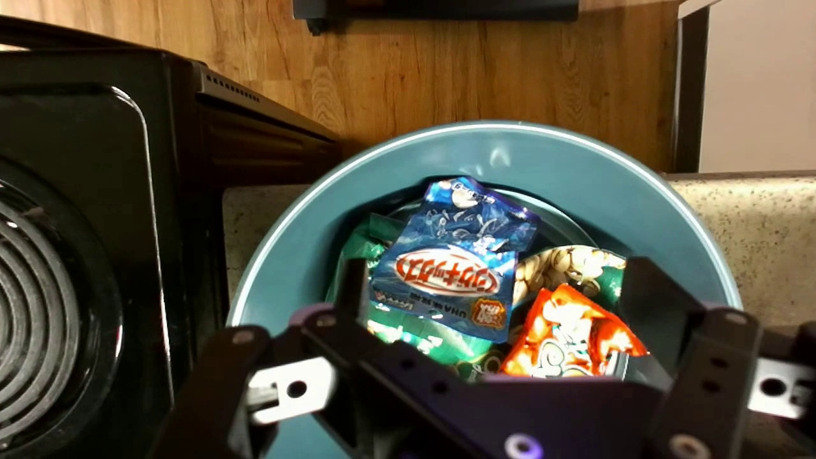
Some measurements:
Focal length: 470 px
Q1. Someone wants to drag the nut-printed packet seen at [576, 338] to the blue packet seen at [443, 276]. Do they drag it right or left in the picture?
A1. Left

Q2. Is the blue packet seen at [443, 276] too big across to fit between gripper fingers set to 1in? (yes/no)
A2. Yes

